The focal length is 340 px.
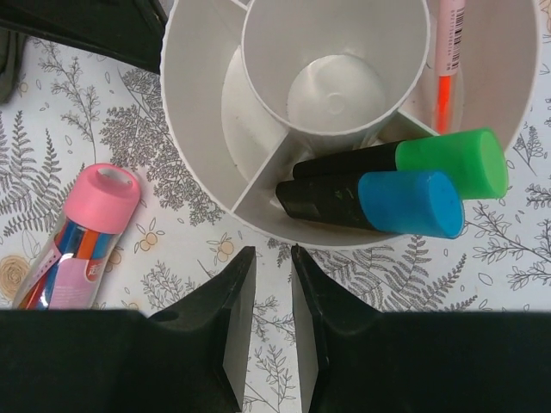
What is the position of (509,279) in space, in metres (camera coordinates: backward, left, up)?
(-0.214, -0.149, -0.044)

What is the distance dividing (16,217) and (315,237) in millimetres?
271

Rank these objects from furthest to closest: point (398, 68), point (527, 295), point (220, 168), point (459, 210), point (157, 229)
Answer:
point (157, 229)
point (527, 295)
point (220, 168)
point (398, 68)
point (459, 210)

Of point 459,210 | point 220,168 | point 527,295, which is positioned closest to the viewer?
point 459,210

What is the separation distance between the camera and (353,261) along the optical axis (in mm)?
231

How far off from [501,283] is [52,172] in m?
0.34

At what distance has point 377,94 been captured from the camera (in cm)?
15.4

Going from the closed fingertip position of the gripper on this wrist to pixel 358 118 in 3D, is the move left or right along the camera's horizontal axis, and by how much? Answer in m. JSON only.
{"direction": "right", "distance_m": 0.040}

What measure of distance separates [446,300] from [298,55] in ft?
0.59

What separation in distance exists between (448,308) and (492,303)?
2.7cm

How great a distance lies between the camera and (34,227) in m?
0.28

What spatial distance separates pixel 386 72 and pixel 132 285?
232 mm

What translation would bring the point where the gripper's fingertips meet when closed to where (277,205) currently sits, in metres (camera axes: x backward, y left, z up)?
(-0.022, -0.002, 0.022)

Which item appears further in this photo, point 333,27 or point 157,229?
point 157,229

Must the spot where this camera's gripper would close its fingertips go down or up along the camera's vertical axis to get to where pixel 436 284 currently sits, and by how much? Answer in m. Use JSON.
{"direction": "down", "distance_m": 0.030}

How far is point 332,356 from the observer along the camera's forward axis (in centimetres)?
5.1

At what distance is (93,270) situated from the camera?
243 millimetres

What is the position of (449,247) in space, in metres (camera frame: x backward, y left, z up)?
(-0.219, -0.113, -0.024)

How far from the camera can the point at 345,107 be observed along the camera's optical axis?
16.0cm

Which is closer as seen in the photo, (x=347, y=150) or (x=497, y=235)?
(x=347, y=150)

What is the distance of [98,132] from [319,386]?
260mm

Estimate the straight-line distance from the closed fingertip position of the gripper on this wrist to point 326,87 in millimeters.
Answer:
84

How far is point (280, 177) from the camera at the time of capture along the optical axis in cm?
16.7

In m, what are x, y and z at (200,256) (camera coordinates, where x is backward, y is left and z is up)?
(-0.252, 0.056, -0.035)

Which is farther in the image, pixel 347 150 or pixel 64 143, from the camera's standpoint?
pixel 64 143

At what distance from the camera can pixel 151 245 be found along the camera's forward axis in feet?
0.85

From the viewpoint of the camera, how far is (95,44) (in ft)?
0.48
